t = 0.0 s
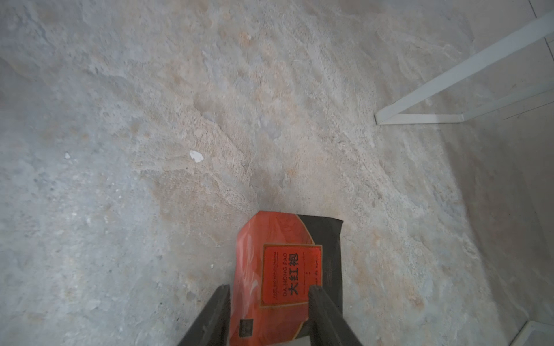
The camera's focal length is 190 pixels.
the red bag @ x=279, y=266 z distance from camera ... 115 mm
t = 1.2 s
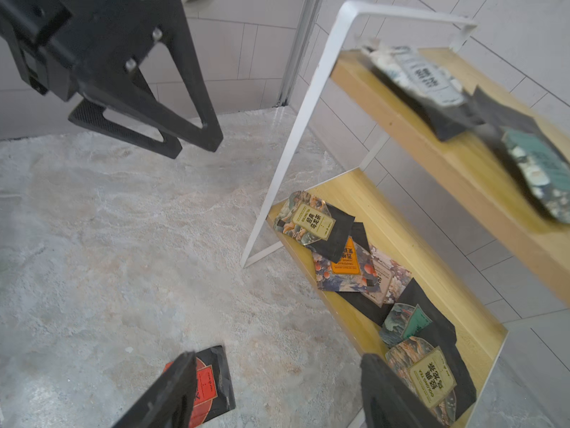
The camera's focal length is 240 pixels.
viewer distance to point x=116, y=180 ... 450 mm
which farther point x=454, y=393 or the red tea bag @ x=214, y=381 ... the red tea bag @ x=214, y=381
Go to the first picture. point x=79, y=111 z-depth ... 114 mm
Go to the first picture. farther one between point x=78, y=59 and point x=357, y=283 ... point x=357, y=283
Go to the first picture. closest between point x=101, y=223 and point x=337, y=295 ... point x=101, y=223
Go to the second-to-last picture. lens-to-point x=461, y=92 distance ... 332 mm
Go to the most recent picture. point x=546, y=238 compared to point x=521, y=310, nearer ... point x=546, y=238
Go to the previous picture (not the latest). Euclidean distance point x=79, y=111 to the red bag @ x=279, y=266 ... 145 mm
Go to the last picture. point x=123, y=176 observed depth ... 459 mm
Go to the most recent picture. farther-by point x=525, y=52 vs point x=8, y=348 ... 108 mm
